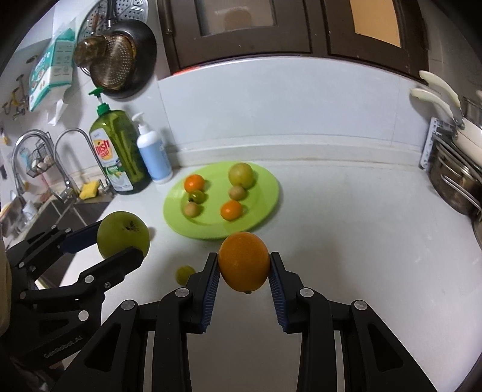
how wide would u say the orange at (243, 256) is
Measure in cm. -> around 3.1 cm
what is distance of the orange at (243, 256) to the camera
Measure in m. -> around 0.102 m
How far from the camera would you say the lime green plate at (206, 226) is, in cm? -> around 29.6 cm
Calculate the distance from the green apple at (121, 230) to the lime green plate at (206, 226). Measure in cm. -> around 18.1 cm
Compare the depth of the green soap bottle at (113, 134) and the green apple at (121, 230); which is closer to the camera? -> the green apple
